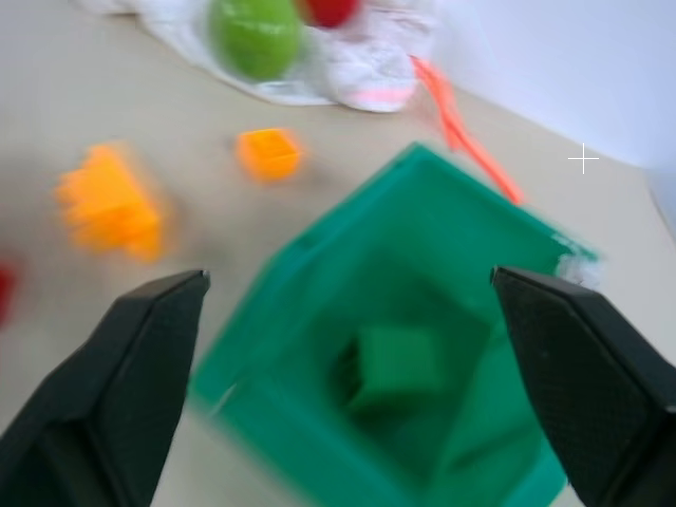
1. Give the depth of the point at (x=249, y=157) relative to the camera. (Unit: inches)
12 inches
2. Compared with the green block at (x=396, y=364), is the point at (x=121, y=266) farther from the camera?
yes
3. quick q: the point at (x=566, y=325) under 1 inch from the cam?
no
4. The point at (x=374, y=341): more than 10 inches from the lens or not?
no
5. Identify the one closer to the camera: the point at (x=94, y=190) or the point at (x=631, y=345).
the point at (x=631, y=345)
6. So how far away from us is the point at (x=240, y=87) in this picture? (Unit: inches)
15 inches
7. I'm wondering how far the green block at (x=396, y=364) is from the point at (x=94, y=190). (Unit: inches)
7 inches
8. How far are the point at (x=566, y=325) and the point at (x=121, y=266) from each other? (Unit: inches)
8 inches
